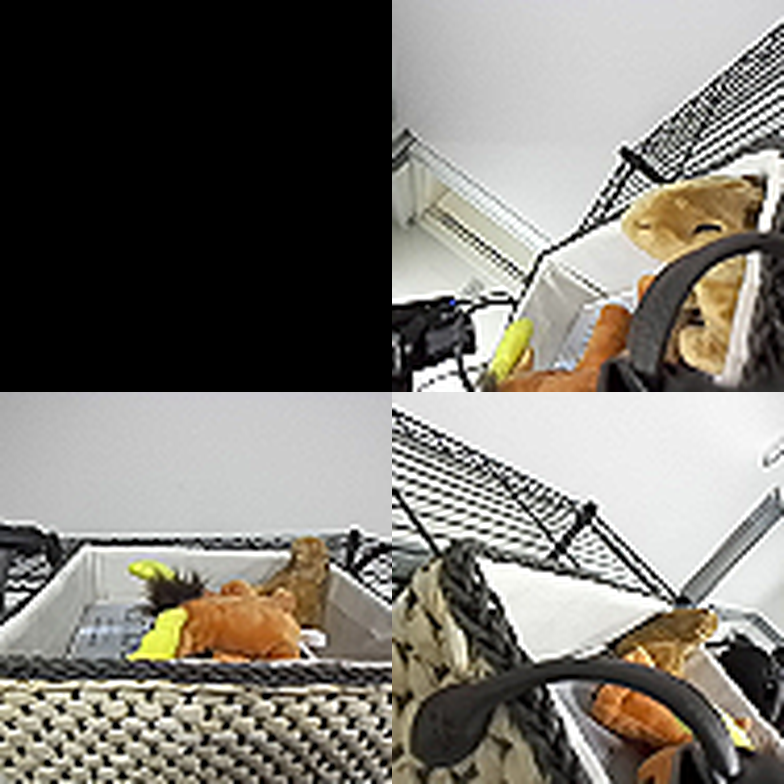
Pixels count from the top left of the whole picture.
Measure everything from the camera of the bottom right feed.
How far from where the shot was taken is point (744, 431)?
1156 millimetres

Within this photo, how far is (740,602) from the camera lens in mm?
3037

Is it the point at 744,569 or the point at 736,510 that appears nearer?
the point at 736,510

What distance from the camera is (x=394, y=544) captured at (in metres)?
0.681

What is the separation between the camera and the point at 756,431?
3.941 feet

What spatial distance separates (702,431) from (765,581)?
2.407m

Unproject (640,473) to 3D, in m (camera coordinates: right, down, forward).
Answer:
(0.143, -0.310, 1.007)

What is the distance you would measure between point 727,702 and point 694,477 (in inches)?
35.57

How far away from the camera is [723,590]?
2401 millimetres

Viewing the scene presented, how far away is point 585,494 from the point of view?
3.093 ft

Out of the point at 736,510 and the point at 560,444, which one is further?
the point at 736,510

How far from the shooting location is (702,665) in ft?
1.504

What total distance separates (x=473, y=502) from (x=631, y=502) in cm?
50.6

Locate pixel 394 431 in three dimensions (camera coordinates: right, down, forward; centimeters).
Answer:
(-26.2, -21.4, 55.4)

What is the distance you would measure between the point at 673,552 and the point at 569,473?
751 millimetres

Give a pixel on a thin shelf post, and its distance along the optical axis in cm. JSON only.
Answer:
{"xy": [577, 523], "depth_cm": 87.5}

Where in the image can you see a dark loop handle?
(565,677)

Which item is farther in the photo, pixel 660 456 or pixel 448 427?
pixel 660 456

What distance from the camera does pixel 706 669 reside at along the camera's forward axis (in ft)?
1.492
